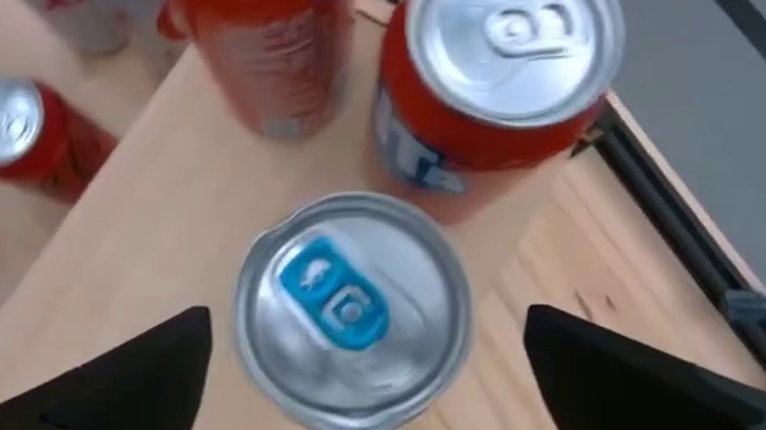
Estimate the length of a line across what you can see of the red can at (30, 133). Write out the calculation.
Actual size: about 5.9 cm
Edge pixels: (1, 177), (57, 93)
Size in pixels = sqrt((57 - 1)^2 + (177 - 93)^2) = 101 px
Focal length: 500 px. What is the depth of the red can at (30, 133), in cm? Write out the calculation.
Depth = focal length * actual size / size in pixels = 500 * 5.9 / 101 = 29.2 cm
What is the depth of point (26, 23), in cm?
42.4
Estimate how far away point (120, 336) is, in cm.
23.9
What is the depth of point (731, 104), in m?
1.274
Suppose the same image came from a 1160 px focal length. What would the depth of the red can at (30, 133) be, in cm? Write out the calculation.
Depth = focal length * actual size / size in pixels = 1160 * 5.9 / 101 = 67.8 cm
